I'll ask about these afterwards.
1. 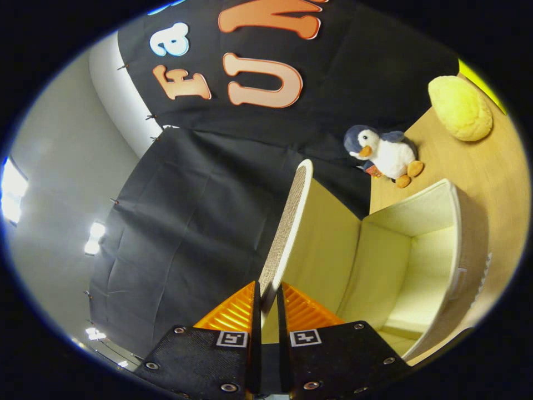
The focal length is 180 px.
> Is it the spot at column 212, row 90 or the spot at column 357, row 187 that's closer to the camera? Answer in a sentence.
The spot at column 212, row 90 is nearer the lens.
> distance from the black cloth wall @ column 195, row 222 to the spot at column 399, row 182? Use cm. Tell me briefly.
About 85.4 cm, straight-line.
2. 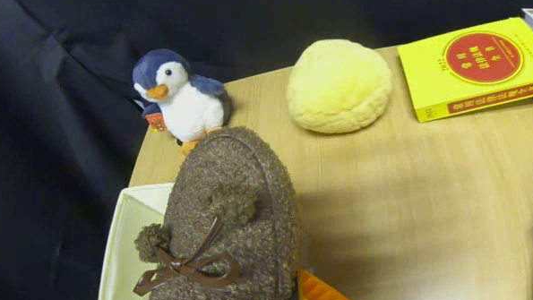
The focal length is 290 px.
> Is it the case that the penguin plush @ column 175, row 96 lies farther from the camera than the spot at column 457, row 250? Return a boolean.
True
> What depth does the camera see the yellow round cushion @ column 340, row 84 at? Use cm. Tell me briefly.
39.3 cm or so.
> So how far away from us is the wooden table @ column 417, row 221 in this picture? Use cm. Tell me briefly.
Looks like 34.8 cm.
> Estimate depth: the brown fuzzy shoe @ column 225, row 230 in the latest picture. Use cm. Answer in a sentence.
Its depth is about 12.9 cm.
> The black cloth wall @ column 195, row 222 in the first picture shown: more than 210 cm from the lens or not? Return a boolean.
False
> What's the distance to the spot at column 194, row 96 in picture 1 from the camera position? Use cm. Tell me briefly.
Looks like 76.5 cm.
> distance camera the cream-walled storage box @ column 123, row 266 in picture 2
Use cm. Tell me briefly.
Close to 32.5 cm.
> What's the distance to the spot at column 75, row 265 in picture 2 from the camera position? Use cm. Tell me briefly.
Estimated at 69.8 cm.
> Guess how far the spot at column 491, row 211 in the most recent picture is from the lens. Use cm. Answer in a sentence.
That's 29.9 cm.
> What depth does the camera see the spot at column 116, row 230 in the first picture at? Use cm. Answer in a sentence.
It's roughly 78.0 cm from the lens.
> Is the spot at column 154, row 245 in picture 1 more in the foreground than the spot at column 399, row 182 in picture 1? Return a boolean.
False
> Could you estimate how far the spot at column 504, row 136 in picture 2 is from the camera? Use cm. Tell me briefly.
34.2 cm.
